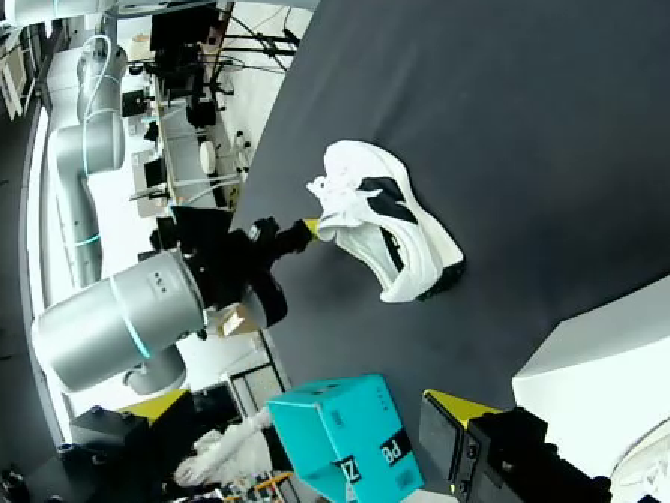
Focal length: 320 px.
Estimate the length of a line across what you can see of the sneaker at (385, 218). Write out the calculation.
Physical span ≈ 12.7 cm
Edge pixels: (341, 248), (415, 199)
Apparent span = sqrt((415 - 341)^2 + (248 - 199)^2) = 89 px
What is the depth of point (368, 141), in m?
0.479
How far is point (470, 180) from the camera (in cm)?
34.3
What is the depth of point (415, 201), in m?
0.418
